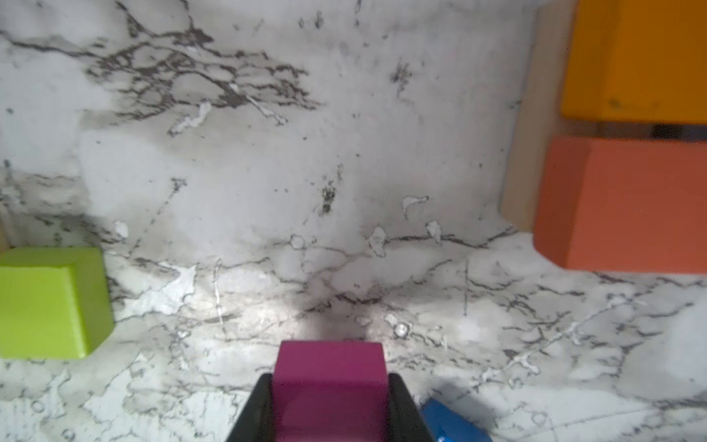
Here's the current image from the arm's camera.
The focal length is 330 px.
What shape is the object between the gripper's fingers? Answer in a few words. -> A cube-like block
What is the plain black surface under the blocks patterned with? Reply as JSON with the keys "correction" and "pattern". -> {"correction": "The surface is not plain black; it is whitish grey.", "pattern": "dark marble-like veins"}
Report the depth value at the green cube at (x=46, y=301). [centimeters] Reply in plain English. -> The depth at the green cube at (x=46, y=301) is 9.8 centimeters.
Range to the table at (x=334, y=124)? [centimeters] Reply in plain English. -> The camera sees the table at (x=334, y=124) at a depth of 10.1 centimeters.
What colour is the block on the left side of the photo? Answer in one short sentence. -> The block on the left is lime green.
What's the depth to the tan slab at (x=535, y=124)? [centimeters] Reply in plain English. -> In camera coordinates, the tan slab at (x=535, y=124) has a depth of 9.4 centimeters.
